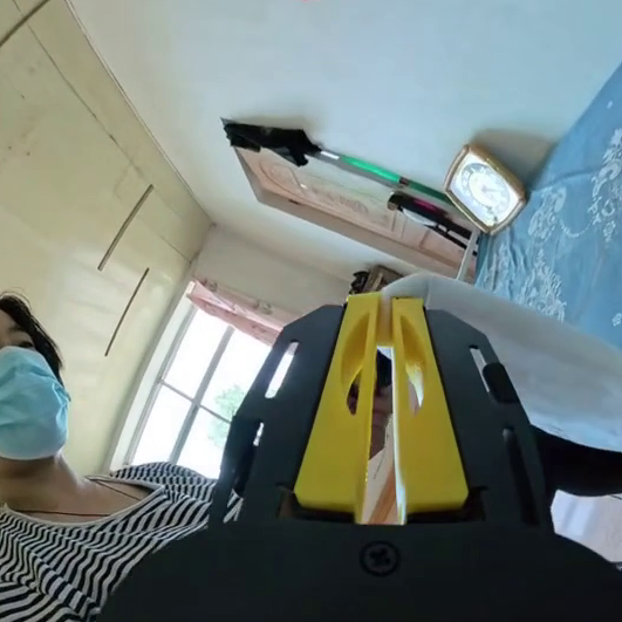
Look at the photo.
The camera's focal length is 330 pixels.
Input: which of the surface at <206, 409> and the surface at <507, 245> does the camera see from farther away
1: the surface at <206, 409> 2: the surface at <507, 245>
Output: 1
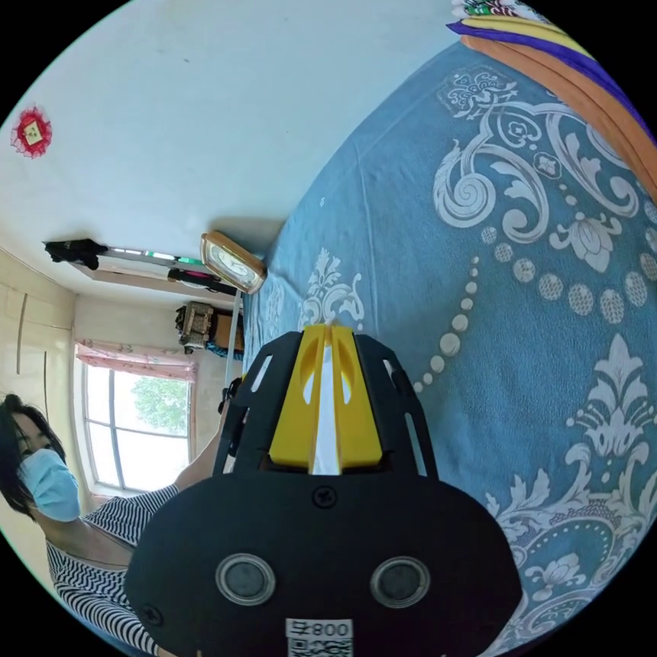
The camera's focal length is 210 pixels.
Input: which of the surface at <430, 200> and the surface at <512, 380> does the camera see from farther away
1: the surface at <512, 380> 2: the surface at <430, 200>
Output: 2
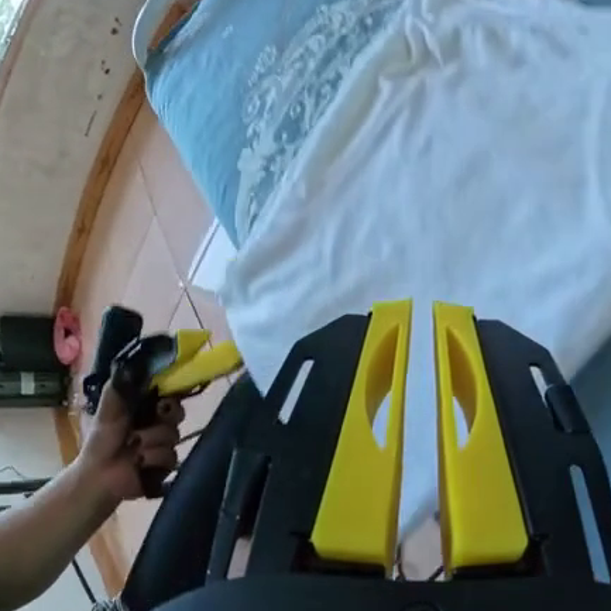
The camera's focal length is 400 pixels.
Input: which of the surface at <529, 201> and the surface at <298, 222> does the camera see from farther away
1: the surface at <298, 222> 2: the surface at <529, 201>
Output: 1
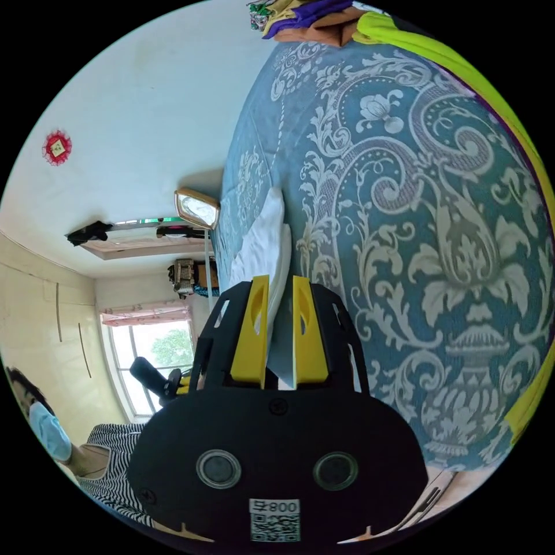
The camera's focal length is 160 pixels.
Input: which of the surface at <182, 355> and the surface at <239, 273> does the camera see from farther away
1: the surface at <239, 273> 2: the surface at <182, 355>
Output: 2
